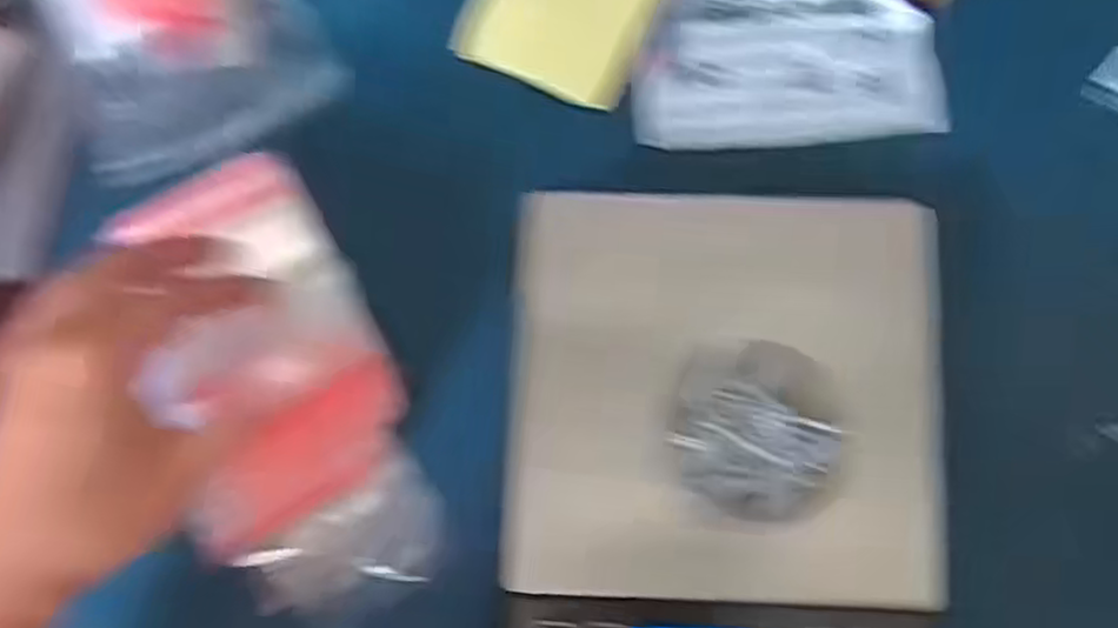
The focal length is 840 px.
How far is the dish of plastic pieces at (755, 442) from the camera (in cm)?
31.2
